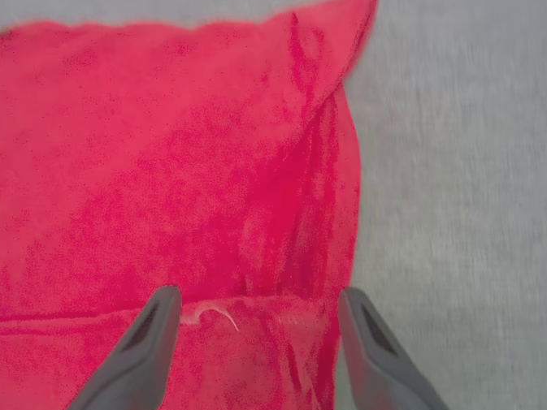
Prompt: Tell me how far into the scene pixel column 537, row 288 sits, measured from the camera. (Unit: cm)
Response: It's 17.5 cm away.

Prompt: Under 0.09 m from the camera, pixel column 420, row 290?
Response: No

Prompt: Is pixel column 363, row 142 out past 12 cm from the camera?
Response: Yes

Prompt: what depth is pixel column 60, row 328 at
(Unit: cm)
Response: It's about 18.5 cm away.

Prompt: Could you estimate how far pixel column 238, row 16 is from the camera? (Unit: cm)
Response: 24.4 cm from the camera.

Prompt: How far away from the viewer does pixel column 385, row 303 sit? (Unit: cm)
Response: 17.7 cm from the camera.

